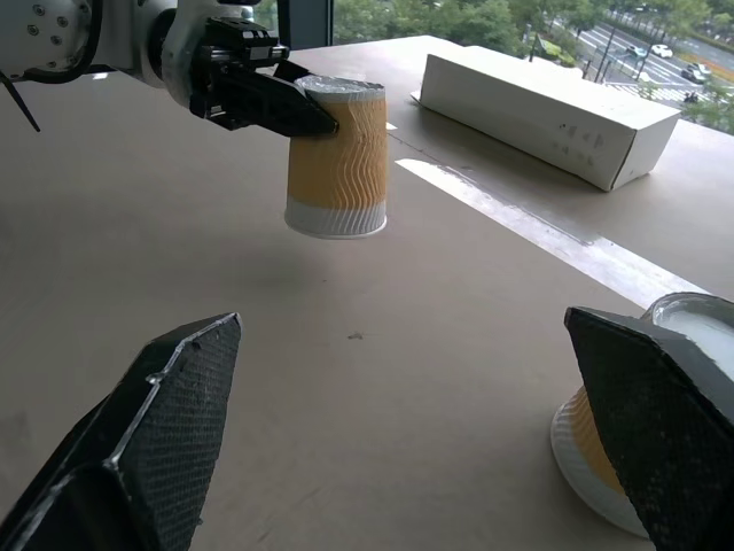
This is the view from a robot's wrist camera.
For this image, determine the depth of the spot at (403,237). Report lengths in metres. Answer: 0.347
For this image, determine the depth of the spot at (568,266). Report lengths in metres. Answer: 0.327
For this image, determine the depth of the spot at (321,183). Report lengths in metres. Answer: 0.280
For this image, determine the depth of the spot at (459,113). Report lengths in metres. Answer: 0.520
